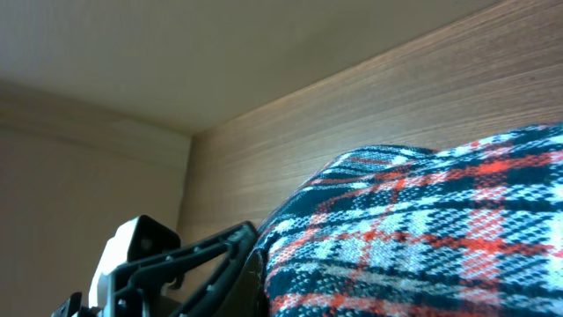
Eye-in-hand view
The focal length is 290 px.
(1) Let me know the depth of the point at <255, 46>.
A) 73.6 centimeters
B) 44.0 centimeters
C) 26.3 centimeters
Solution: B) 44.0 centimeters
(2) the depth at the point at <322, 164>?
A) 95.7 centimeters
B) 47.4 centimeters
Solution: B) 47.4 centimeters
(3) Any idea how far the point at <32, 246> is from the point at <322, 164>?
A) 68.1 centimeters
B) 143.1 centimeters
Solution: A) 68.1 centimeters
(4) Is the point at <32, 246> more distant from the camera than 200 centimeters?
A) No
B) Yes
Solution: A) No
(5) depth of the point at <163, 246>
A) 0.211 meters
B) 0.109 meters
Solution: A) 0.211 meters
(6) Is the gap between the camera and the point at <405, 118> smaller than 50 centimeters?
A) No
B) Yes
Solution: B) Yes
